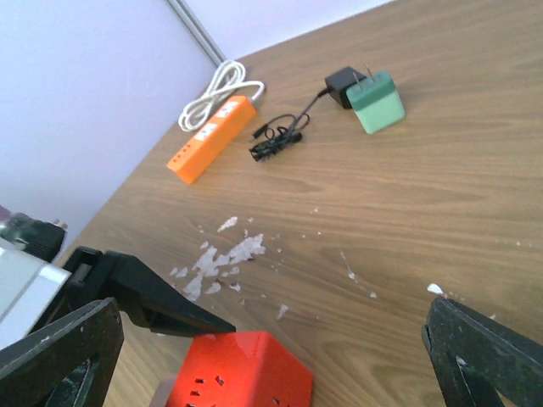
In standard image pixel coordinates, would the check x(the orange power strip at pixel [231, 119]) > x(the green plug) pass?

no

If the true camera distance of the green plug were mistakenly recorded as the distance of the orange power strip, would the recorded value for the orange power strip be too high or too low?

too low

As a shutter curtain closes across the frame starting from the left, which is hidden last, the orange power strip or the black adapter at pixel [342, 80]?

the black adapter

Pushing it toward the image centre, which direction does the green plug go: left or right?

left

Would the green plug lead if the orange power strip and the green plug got reeled in toward the camera together?

yes

